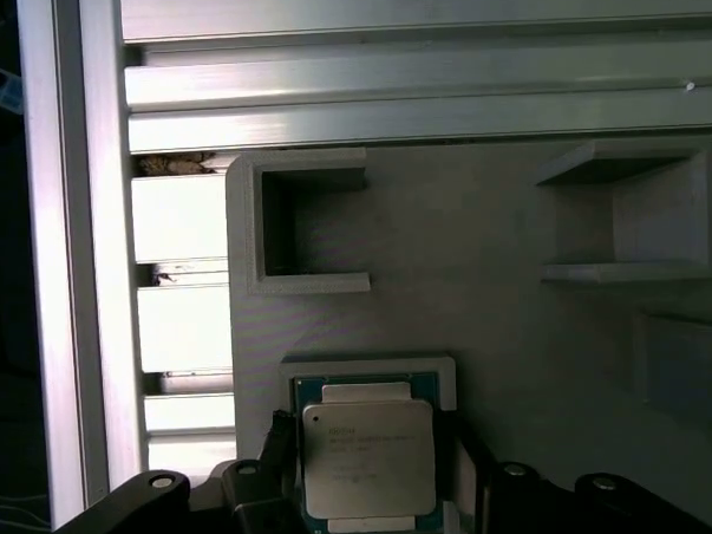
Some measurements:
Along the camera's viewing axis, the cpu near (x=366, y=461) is 0.15m out.
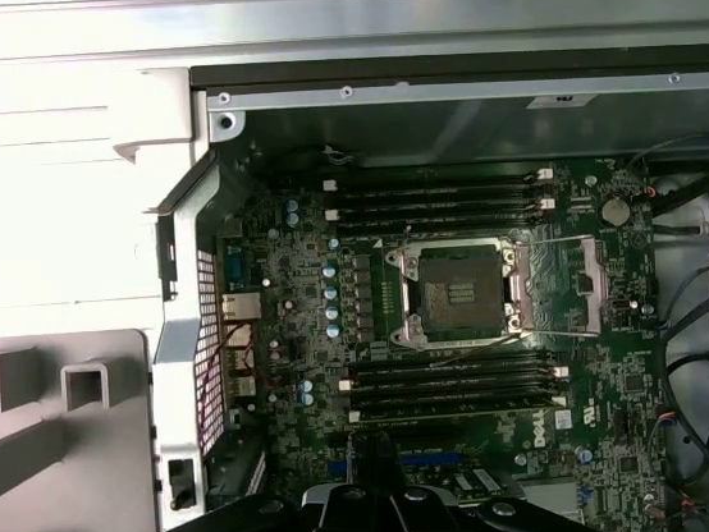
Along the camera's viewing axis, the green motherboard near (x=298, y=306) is 0.35m out.
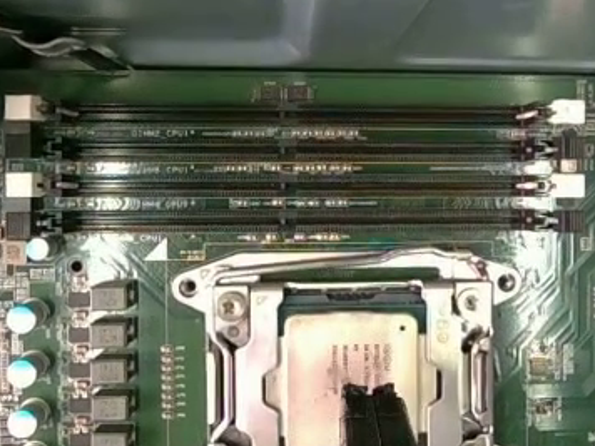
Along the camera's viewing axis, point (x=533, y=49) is 0.17m out.
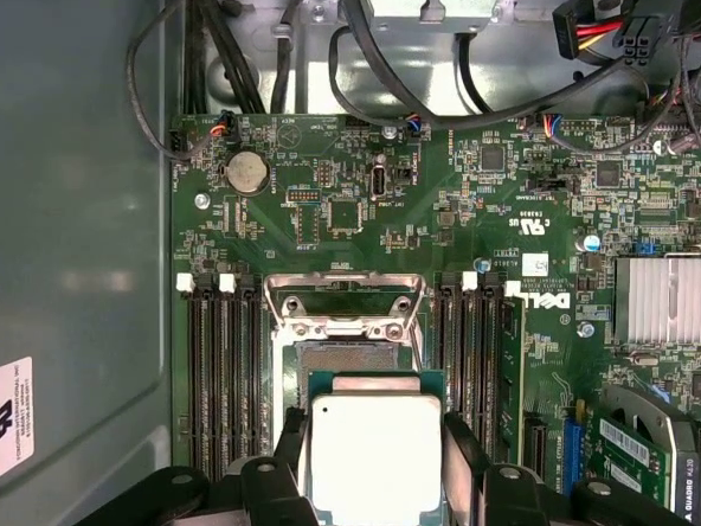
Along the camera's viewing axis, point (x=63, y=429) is 0.15m out.
